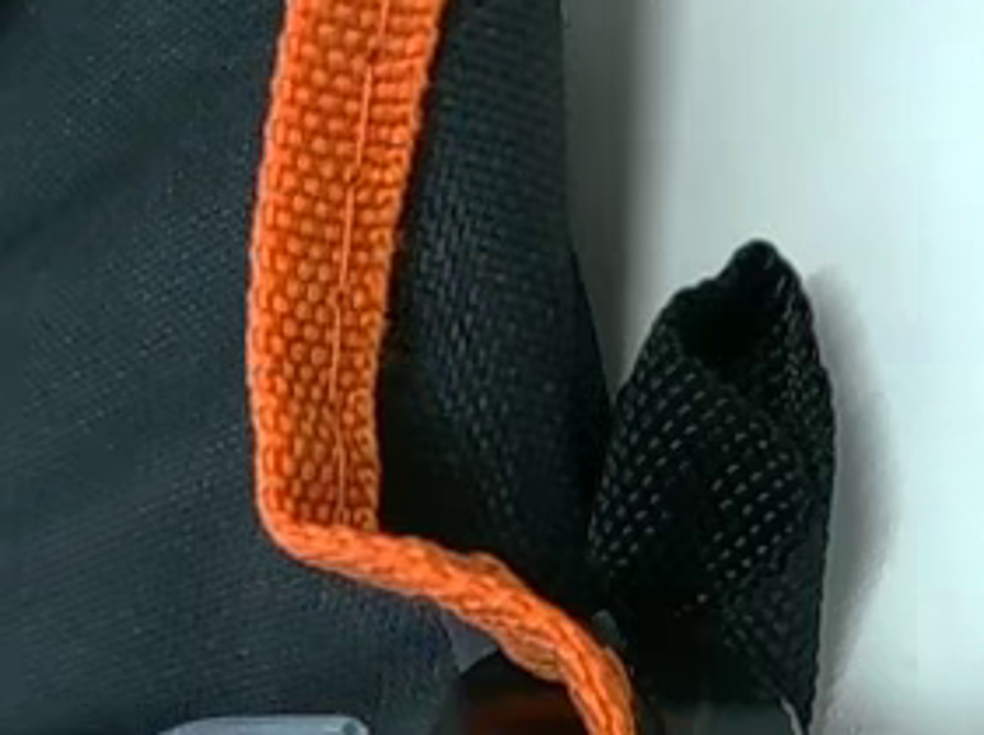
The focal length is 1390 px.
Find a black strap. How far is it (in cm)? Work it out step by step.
Pixel: (723, 481)
Endpoints: (611, 460), (830, 482)
Span in pixels = √((830 - 611)² + (482 - 460)²) = 220 px
Real span ≈ 1.4 cm
Distance = focal length · real span / span in pixels = 1390 · 1.4 / 220 = 8.8 cm
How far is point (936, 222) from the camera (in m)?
0.090
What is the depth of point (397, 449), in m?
0.087
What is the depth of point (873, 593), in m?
0.093
